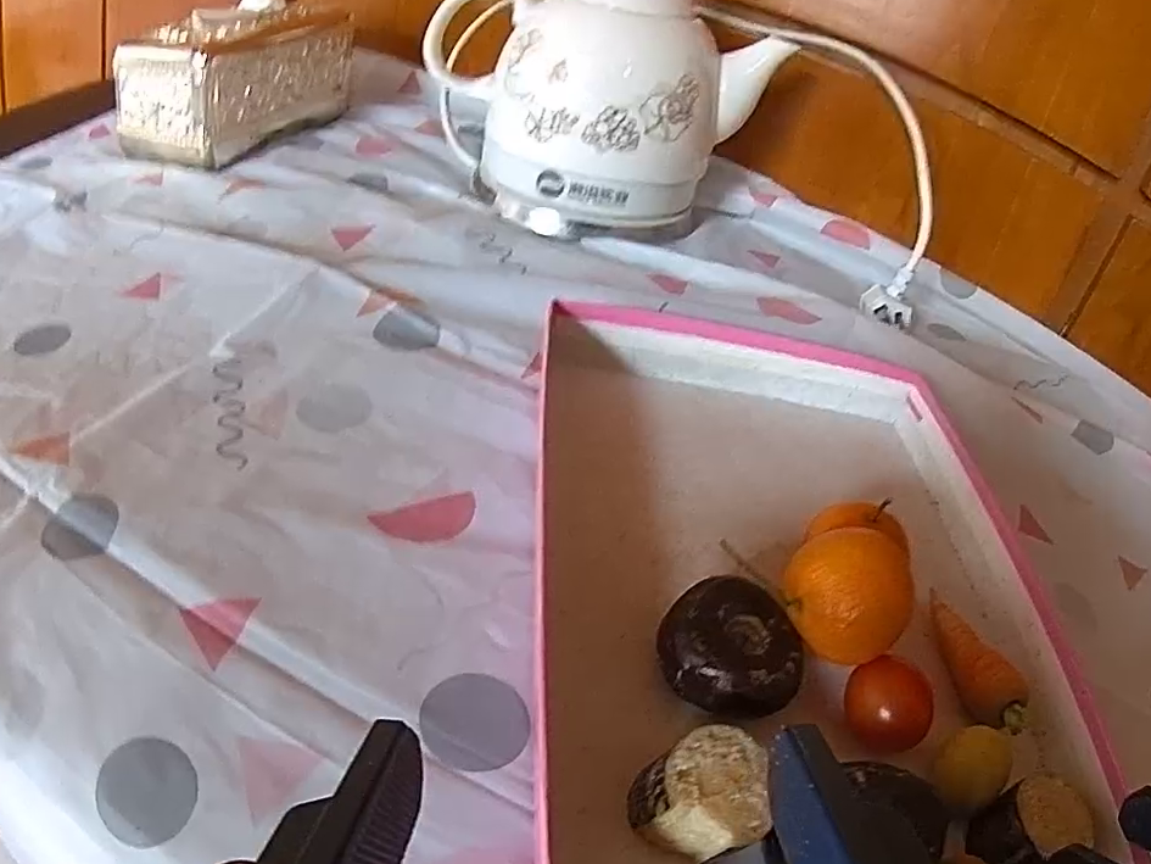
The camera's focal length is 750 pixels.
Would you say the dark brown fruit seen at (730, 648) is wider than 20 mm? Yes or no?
yes
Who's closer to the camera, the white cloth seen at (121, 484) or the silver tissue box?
the white cloth
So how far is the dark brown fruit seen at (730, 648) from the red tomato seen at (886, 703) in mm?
52 mm
